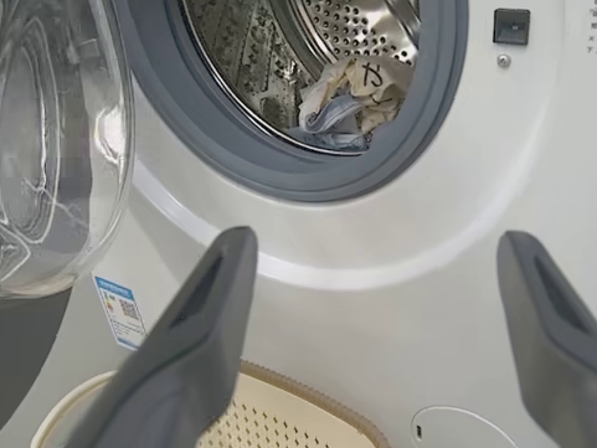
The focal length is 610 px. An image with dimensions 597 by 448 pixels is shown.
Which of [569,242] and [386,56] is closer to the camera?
[569,242]

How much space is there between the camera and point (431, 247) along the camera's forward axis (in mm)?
461

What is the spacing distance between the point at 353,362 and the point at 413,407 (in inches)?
2.49

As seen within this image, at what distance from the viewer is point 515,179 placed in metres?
0.39

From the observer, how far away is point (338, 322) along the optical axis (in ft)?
1.75

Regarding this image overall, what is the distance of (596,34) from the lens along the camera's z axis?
0.995ft

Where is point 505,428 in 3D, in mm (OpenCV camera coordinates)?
(164, 160, 484)

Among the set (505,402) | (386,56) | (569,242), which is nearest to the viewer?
(569,242)

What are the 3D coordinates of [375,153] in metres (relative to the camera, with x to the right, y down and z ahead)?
(0.058, -0.053, 0.450)

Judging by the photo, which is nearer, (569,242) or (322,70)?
(569,242)

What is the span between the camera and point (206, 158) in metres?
0.53

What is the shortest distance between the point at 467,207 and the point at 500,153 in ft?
0.17

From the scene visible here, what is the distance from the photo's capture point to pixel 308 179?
19.69 inches

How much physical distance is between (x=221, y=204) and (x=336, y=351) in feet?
0.56

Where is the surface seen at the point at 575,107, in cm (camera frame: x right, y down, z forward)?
(15.9, -6.6, 32.9)

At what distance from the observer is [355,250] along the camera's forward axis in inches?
20.15

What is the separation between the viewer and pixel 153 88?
1.721 feet

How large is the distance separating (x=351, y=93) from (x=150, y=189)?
216mm

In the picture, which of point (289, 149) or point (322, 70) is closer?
point (289, 149)

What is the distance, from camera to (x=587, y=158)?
0.34 metres

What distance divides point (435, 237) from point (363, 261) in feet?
0.25

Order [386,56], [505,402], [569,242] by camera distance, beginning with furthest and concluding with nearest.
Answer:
[386,56], [505,402], [569,242]

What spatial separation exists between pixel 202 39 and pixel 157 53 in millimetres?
60
